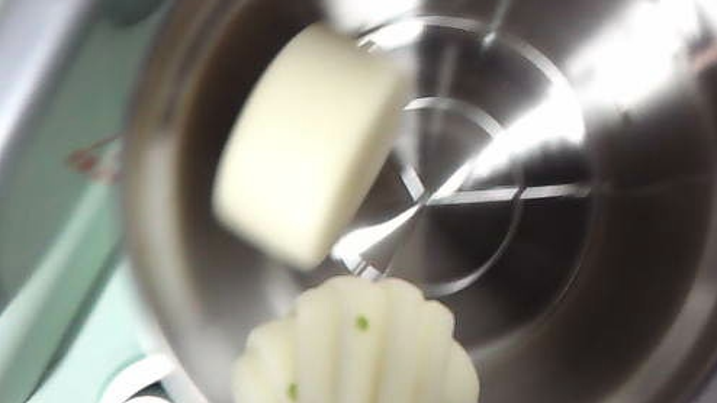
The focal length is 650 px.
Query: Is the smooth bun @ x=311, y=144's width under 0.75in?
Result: No
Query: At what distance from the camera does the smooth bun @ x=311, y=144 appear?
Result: Around 6.5in
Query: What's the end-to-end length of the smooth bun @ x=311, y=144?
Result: Around 2.4in
